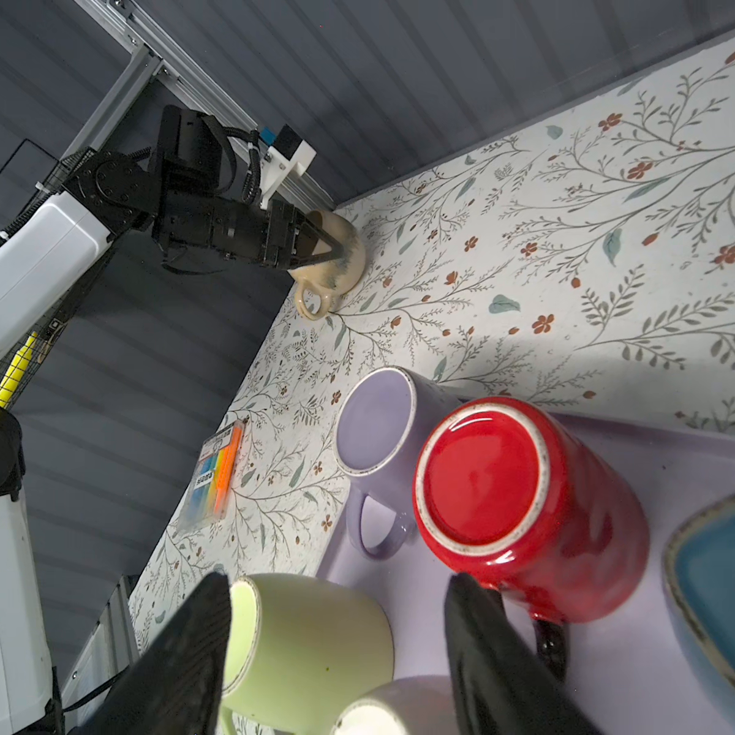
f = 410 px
In the photo, does the light green mug at (308, 654) sit to the right or to the left of the fingertips? -> left
Gripper should avoid the light green mug at (308, 654). Up or down in the image? -> up
Which side of the image would the red mug at (528, 514) move toward on its way to the light green mug at (308, 654), the left or the right? -> left
Would the gripper's fingertips stop short of the light green mug at (308, 654) on a forward move of 0.06 metres? Answer yes or no. -> yes
